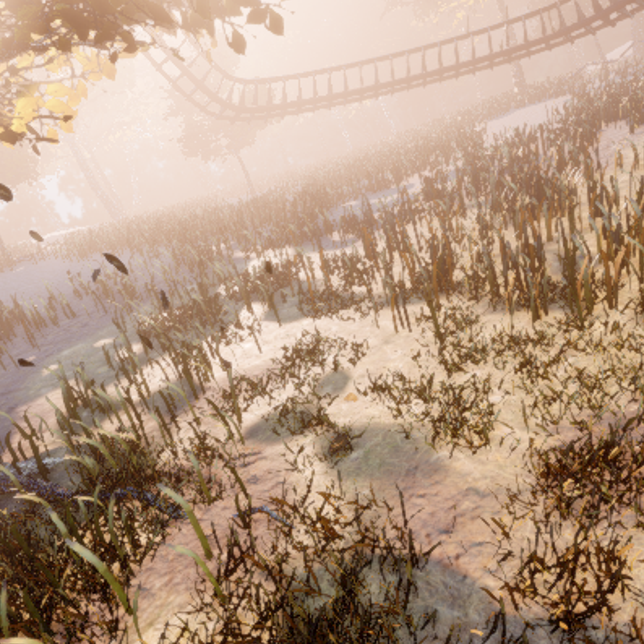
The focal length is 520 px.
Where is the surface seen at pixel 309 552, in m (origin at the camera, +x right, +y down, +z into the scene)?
(-0.15, 2.57, 5.55)

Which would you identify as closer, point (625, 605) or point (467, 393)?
point (625, 605)

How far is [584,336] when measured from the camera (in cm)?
832

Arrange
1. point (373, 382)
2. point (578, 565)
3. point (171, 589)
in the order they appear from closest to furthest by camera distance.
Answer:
point (578, 565) → point (171, 589) → point (373, 382)

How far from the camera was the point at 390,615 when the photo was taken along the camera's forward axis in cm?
452

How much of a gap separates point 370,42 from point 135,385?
77565mm

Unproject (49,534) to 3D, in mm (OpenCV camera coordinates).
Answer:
(-3924, 3080, 7168)

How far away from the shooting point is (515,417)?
6.84 meters

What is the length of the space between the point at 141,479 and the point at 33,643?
2835 mm

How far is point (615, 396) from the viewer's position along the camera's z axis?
665 centimetres

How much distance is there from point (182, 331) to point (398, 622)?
10.8 meters

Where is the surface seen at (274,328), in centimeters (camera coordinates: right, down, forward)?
(-117, 22, 1272)

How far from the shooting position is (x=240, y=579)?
5.41 m

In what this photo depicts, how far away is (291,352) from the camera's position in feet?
36.5

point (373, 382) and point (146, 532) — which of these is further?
point (373, 382)

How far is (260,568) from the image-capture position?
17.7 feet

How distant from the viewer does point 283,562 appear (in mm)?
5321

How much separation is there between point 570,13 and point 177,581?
6089cm

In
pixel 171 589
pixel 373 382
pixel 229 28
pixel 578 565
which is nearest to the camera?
pixel 578 565

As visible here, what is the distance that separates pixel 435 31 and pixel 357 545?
81.2m

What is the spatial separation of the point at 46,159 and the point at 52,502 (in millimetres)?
54902

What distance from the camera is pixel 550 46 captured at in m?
29.5
